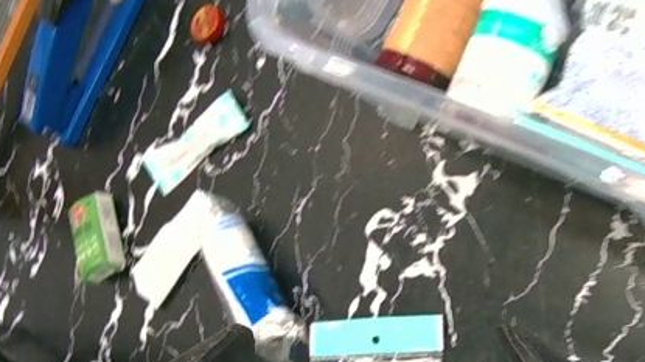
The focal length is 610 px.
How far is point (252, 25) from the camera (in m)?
0.259
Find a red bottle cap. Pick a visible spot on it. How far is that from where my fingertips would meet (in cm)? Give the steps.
Where the fingertips would meet: pixel (370, 335), depth ≈ 14.9 cm
Red bottle cap: pixel (210, 20), depth ≈ 42.5 cm
Forward = object depth − fingertip depth = 42.5 − 14.9 = 27.6 cm
Right of the fingertips ≈ -12.7 cm
Down from the fingertips ≈ -18.9 cm
Straight-line distance = √(forward² + right² + down²) = √(27.6² + (-12.7)² + (-18.9)²) = 35.8 cm
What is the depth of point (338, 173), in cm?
37.9
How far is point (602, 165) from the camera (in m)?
0.196
